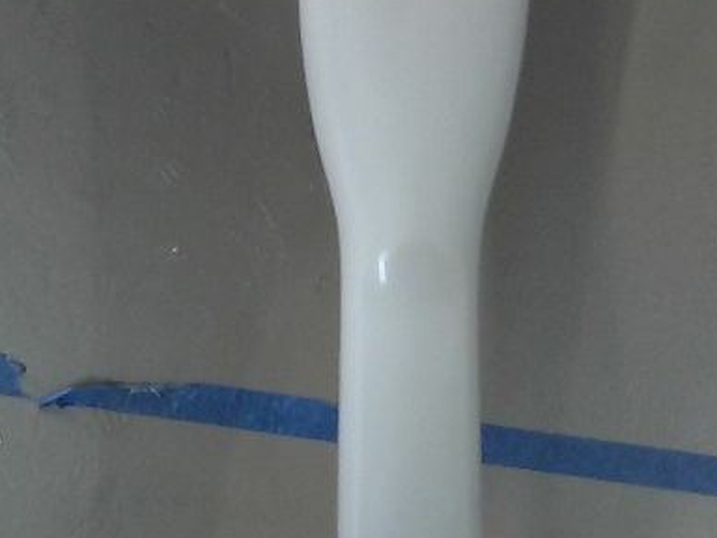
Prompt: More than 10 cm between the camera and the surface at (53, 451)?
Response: Yes.

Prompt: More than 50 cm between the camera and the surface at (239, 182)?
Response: No.

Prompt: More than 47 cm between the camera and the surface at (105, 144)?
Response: No.

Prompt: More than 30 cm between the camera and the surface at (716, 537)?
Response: No.

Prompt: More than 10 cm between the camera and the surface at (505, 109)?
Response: Yes.

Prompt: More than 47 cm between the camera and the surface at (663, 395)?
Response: No.

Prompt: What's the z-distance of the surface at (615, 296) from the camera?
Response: 20.1 cm.

